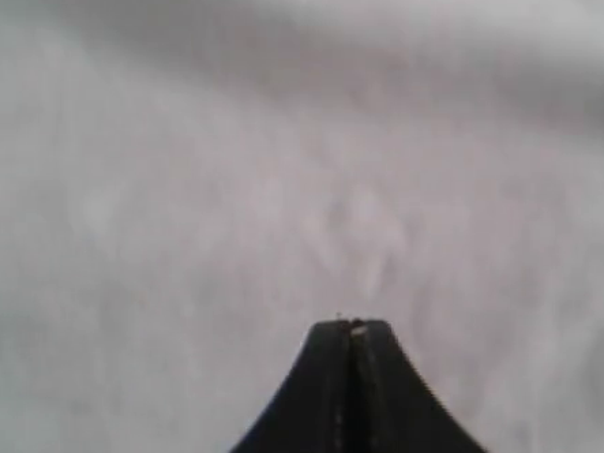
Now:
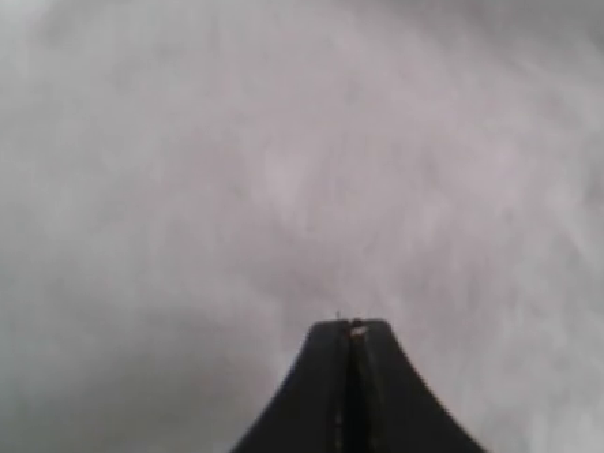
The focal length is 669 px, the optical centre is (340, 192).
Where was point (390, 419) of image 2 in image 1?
on the gripper
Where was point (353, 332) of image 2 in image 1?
on the gripper
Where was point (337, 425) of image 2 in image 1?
on the gripper
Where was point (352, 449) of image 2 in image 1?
on the gripper
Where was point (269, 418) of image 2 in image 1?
on the gripper
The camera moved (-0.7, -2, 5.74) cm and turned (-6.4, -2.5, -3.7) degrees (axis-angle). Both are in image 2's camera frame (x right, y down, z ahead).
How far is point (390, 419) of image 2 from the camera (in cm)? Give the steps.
In image 1: it moves with the camera, so can't triangulate
Depth ≈ 8.3 cm
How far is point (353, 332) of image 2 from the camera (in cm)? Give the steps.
In image 1: it moves with the camera, so can't triangulate
Depth ≈ 11.0 cm
